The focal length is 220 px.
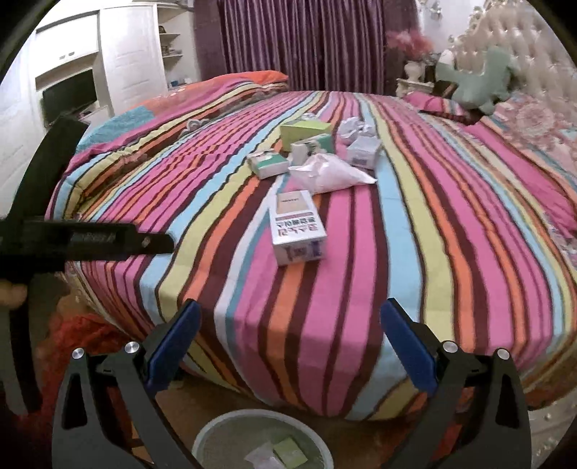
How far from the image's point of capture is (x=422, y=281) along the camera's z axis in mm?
178

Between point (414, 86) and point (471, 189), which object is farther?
point (414, 86)

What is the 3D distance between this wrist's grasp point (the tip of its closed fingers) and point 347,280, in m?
0.08

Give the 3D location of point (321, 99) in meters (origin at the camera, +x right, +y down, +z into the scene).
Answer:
(0.150, -0.689, 0.937)

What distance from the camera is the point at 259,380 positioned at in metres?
0.23

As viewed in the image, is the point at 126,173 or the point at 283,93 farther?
the point at 283,93

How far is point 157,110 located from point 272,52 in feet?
8.07

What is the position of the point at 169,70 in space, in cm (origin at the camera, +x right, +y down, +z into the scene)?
(-178.7, -246.0, 216.8)

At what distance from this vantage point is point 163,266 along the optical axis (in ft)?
0.75

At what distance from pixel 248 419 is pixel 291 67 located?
10.294ft

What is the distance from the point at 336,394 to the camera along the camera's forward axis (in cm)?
19.8

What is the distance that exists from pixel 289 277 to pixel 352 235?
81 mm

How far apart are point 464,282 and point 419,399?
147 millimetres

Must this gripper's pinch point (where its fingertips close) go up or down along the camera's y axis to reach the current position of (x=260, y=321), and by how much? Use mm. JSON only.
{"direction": "down", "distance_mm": 34}

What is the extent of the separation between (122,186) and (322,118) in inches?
22.90

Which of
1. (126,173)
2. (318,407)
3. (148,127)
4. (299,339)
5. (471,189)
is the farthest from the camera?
(148,127)

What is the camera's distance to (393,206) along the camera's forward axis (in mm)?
260

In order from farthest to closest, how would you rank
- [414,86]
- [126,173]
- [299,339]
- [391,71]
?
[391,71] → [414,86] → [126,173] → [299,339]

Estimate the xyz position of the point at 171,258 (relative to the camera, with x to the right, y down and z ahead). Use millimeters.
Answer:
(-143, 24, 235)

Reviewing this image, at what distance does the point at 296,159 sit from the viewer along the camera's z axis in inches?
12.69

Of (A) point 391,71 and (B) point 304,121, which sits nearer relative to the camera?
(B) point 304,121

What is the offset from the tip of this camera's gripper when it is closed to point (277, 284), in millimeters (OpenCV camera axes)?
(-14, 5, 68)

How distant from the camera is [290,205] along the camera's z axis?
223mm

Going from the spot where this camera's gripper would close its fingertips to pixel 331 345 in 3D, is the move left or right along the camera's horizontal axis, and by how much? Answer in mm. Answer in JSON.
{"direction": "right", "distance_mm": 31}

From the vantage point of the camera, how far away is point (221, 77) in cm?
82.3

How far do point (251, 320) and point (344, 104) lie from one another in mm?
972

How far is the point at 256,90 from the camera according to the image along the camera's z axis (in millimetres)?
983
